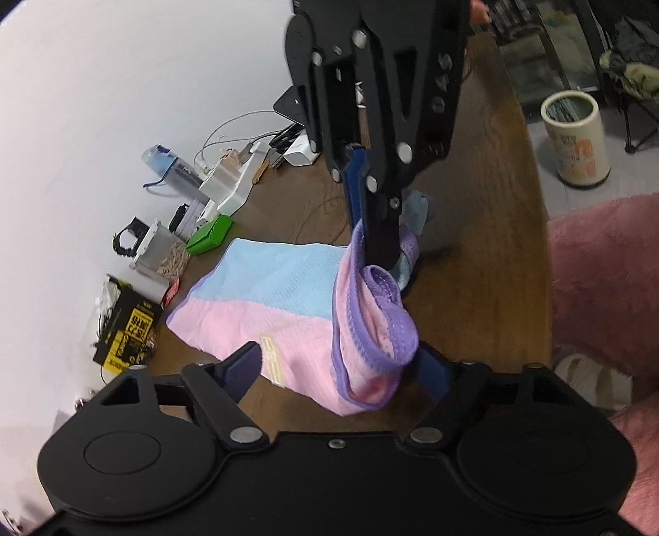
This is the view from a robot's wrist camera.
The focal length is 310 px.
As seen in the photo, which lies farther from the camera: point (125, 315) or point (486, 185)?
point (125, 315)
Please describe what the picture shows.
The picture shows black gripper hardware holding part of a pink and blue cloth with purple edging above a brown table, with various small items along a white wall and a cylindrical container on the floor.
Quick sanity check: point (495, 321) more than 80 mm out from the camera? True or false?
true
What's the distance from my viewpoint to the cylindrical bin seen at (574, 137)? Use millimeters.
674
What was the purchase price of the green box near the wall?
The price of the green box cannot be determined from the photo.
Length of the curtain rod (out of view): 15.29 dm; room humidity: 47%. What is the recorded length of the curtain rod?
The recorded length of the curtain rod is 15.29 dm.
